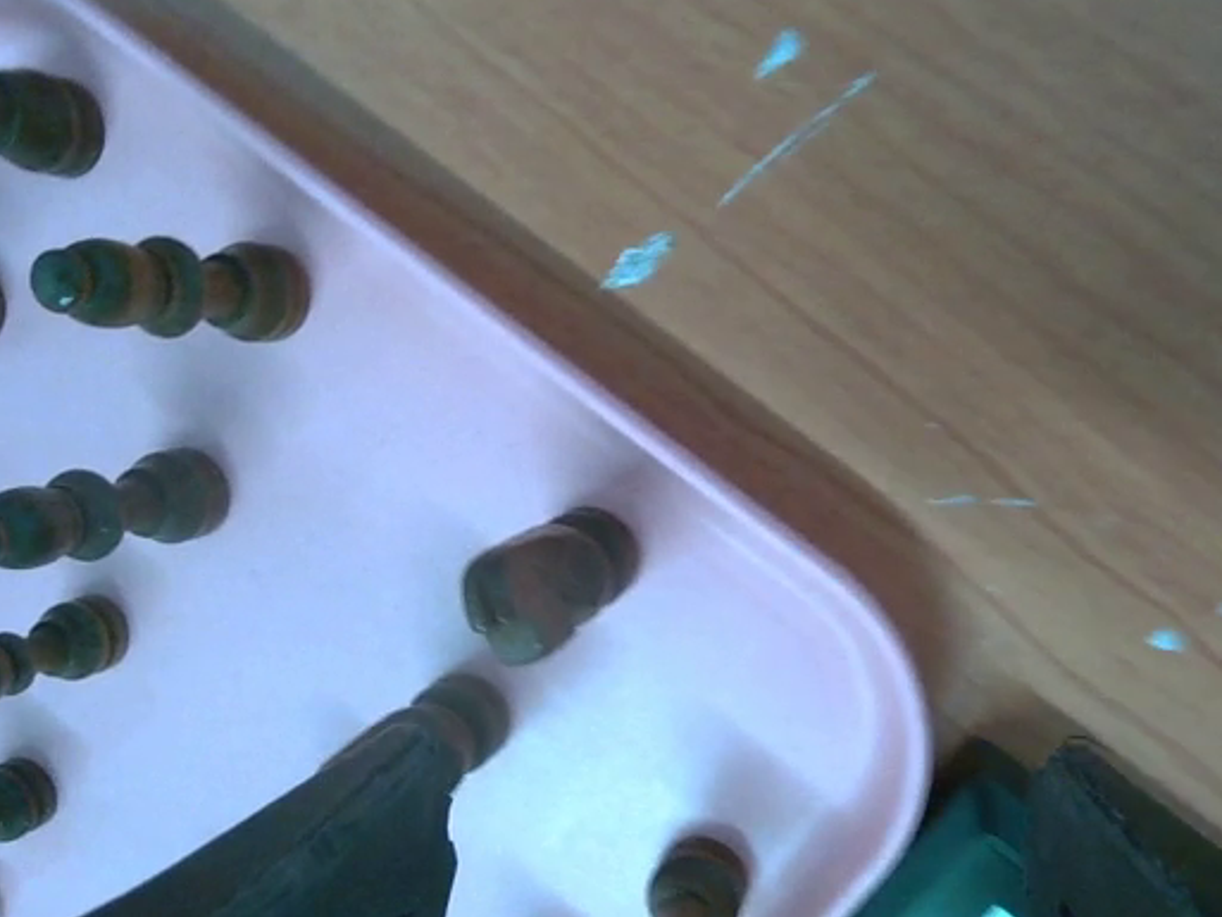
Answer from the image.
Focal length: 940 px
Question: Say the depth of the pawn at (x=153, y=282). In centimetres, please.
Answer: 13.2 cm

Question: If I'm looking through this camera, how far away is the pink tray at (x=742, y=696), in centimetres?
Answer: 15.4 cm

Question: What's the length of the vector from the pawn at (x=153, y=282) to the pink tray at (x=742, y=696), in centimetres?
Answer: 10.8 cm

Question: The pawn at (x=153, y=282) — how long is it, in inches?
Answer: 1.7 in

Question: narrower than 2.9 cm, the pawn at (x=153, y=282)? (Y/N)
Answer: Y

